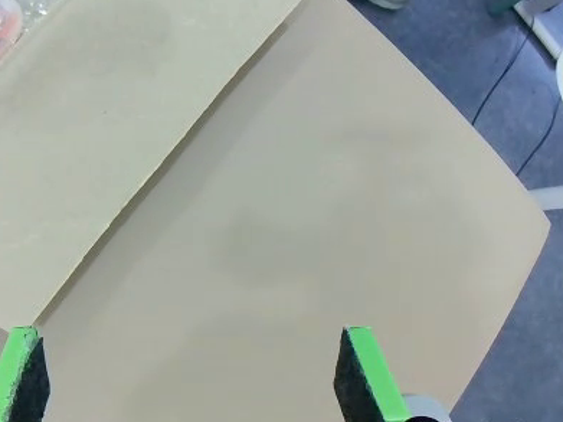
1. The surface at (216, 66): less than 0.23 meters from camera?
no
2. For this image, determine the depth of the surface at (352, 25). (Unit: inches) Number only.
17.6
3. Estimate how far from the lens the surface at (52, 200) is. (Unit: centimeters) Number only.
30.2
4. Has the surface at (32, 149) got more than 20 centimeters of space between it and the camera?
yes
